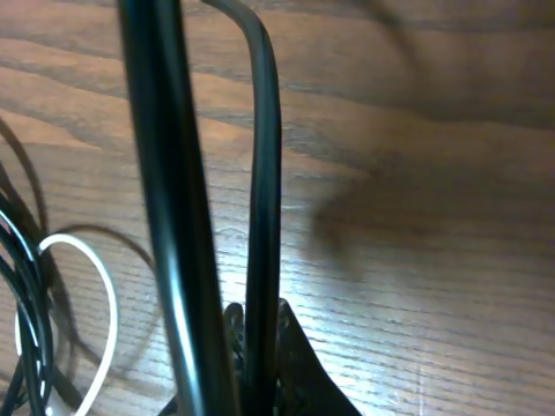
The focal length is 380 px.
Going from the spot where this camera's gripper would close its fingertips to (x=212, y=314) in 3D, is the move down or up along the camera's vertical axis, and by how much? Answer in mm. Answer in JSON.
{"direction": "up", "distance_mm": 21}

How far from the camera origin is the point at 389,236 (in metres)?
0.12

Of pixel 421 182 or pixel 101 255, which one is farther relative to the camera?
pixel 101 255

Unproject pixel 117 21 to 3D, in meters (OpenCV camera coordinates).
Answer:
(-0.059, -0.069, 0.134)

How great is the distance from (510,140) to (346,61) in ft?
0.17

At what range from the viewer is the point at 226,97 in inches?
5.08

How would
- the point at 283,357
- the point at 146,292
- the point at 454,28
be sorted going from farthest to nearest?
the point at 146,292 → the point at 454,28 → the point at 283,357

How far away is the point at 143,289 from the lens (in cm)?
14.3

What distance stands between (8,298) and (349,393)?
0.487ft

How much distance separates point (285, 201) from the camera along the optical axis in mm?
128

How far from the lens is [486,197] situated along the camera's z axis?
11.6 cm

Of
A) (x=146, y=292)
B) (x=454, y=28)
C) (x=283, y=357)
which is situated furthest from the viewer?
(x=146, y=292)

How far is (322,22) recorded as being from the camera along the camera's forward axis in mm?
120

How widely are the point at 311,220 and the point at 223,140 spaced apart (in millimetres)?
41

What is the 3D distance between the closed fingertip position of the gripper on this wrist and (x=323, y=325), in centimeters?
4.2

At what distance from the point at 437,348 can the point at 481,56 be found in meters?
0.09

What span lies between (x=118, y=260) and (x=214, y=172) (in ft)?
0.18

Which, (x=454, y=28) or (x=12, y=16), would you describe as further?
(x=12, y=16)

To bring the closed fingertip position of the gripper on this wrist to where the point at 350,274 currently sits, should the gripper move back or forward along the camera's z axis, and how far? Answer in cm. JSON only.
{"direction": "forward", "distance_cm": 3.2}

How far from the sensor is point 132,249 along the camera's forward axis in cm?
14.2

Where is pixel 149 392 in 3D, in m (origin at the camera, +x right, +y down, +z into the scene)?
(-0.051, 0.074, 0.147)

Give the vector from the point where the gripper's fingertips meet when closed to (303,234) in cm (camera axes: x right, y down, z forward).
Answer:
(1.6, -2.6, 3.4)

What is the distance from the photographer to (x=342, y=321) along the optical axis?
0.13 meters

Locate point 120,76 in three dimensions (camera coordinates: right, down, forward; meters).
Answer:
(-0.059, -0.049, 0.136)

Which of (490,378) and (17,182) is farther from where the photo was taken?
(17,182)

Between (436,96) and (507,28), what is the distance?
0.083 ft

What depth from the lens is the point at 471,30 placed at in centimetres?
11.2
